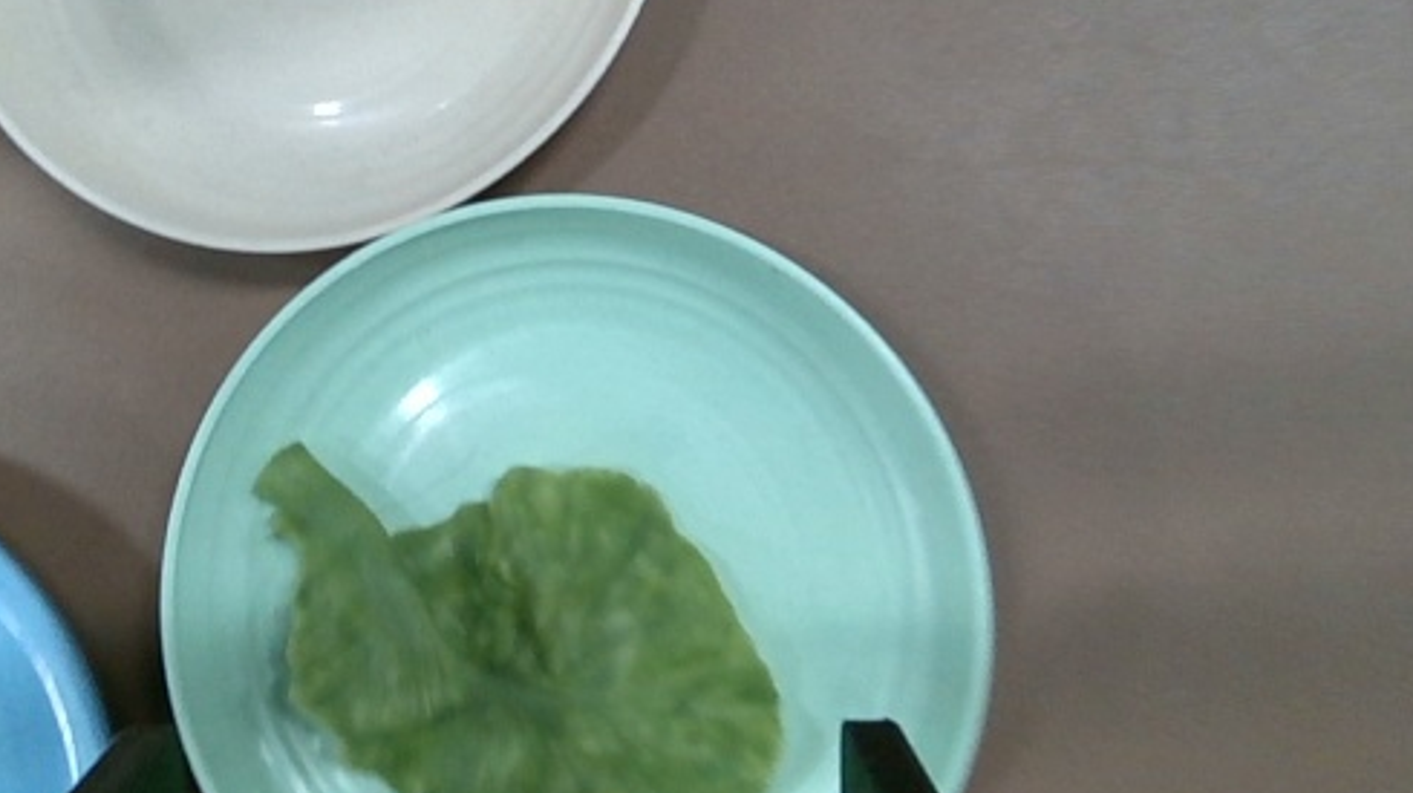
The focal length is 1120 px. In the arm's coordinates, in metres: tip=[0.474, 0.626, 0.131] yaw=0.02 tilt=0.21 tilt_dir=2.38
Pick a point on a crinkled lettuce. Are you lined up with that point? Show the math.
Crinkled lettuce: pixel (540, 661)
Where the gripper would land: (608, 594)
Error right in the image ≈ -0.016 m
Error up in the image ≈ -0.016 m
Image right, in the arm's axes = (cos(yaw), sin(yaw)) = (cos(0.02), sin(0.02)) = (1.000, 0.020)
Image up, in the arm's axes = (-sin(yaw), cos(yaw)) = (-0.020, 1.000)
Move = error right × image right + error up × image up = -0.016 × (1.000, 0.020) + (-0.016) × (-0.020, 1.000) = (-0.016, -0.016) m
New position = tip + move = (0.474, 0.626) + (-0.016, -0.016) = (0.458, 0.610) m
Distance to move = √((-0.016)² + (-0.016)²) = 0.023 m
Lined up (within 0.02 m)? 0.023 ≥ 0.02, so no
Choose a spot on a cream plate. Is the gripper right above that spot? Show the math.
Cream plate: pixel (226, 4)
Where the gripper would land: (608, 594)
Error right in the image ≈ -0.100 m
Error up in the image ≈ 0.153 m
Image right, in the arm's axes = (cos(yaw), sin(yaw)) = (cos(0.02), sin(0.02)) = (1.000, 0.020)
Image up, in the arm's axes = (-sin(yaw), cos(yaw)) = (-0.020, 1.000)
Move = error right × image right + error up × image up = -0.100 × (1.000, 0.020) + 0.153 × (-0.020, 1.000) = (-0.103, 0.151) m
New position = tip + move = (0.474, 0.626) + (-0.103, 0.151) = (0.371, 0.777) m
Distance to move = √((-0.103)² + 0.151²) = 0.183 m
Lined up (within 0.02 m)? 0.183 ≥ 0.02, so no
